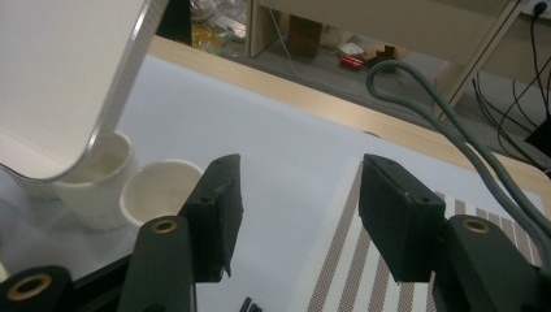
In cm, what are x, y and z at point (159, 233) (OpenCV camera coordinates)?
(-2.7, 1.8, 6.5)

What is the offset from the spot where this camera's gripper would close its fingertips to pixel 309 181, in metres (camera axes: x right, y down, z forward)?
(0.030, 0.021, 0.202)

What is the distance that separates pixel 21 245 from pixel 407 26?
1.598 meters

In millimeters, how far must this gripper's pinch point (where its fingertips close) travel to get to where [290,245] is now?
165

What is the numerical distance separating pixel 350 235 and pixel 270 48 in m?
1.912

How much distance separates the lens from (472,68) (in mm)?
1363

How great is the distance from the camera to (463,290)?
0.200ft

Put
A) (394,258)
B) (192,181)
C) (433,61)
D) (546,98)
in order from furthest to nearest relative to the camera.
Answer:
(433,61), (546,98), (192,181), (394,258)

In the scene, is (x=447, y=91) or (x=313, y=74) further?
(x=313, y=74)

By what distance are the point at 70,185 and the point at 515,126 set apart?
83.35 inches

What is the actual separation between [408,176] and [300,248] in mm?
191

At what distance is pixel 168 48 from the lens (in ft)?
1.671

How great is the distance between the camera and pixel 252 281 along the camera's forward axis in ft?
0.767

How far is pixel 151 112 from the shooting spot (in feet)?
1.193

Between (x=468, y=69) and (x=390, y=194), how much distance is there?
64.99 inches

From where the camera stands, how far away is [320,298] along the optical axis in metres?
0.230

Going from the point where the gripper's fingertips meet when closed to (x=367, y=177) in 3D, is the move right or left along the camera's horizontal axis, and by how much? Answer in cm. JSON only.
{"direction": "right", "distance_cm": 2.2}

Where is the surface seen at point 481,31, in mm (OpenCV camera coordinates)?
(930, -563, 1264)

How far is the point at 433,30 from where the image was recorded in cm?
134.1

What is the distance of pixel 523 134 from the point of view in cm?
158.8

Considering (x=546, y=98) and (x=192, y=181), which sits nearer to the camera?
(x=192, y=181)

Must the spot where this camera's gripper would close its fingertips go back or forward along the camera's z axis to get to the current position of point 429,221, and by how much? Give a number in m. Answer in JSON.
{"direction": "back", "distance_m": 0.042}

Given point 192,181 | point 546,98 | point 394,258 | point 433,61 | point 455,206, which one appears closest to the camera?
point 394,258

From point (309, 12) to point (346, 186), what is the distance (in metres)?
1.476

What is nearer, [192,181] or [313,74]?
[192,181]

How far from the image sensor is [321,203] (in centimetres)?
29.5

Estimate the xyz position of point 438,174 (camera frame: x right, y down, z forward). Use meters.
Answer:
(0.199, 0.022, 0.342)
